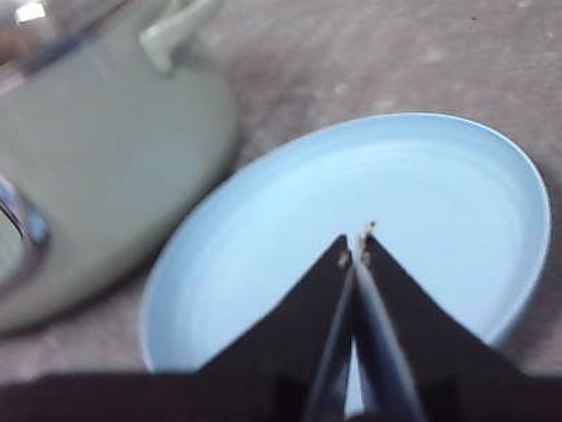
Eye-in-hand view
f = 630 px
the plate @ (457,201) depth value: 33 cm.
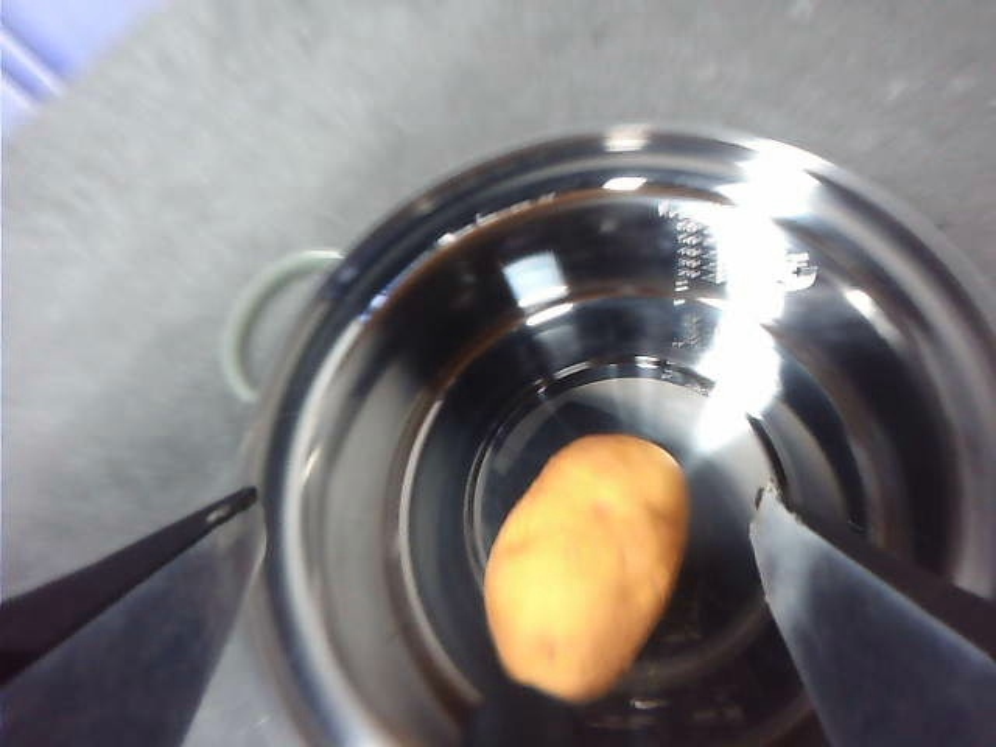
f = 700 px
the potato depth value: 22 cm.
